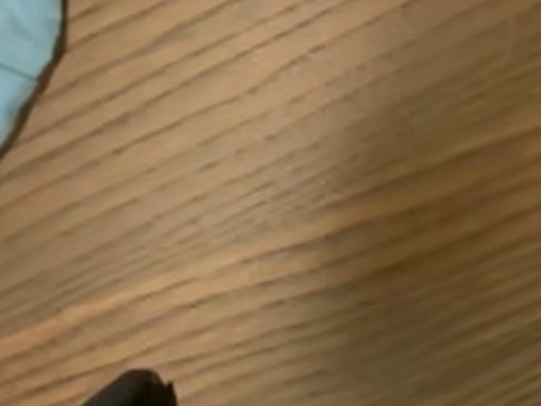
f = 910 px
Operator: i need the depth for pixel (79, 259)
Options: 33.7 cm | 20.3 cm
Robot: 33.7 cm
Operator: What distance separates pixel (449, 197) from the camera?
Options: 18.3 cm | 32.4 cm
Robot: 32.4 cm
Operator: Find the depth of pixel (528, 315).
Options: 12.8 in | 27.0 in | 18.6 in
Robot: 12.8 in
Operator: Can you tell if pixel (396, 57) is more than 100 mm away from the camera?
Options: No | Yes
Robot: Yes
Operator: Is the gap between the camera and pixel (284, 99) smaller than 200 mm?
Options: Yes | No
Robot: No
